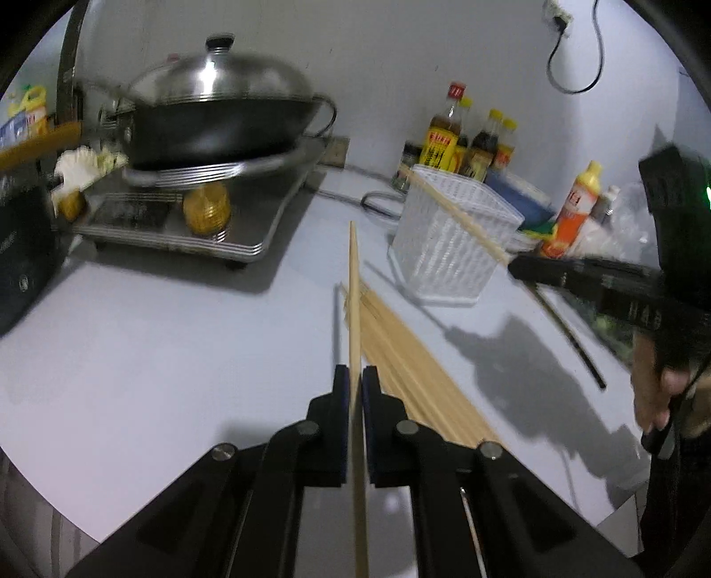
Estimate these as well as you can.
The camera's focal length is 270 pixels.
quick check: the white slotted utensil basket seen at <449, 235> or the bamboo chopstick seen at <354, 284> closer to cam?
bamboo chopstick

How much further away from here is point <337, 105> than the steel stove seen at <186, 222> in cm? Digits only.
30.0

Say the depth of the lidded black wok seen at <221, 115>. Measure in cm. Digits only.
19.3

At what distance from the camera does point <251, 236> appear in cm? Digits only.
19.9

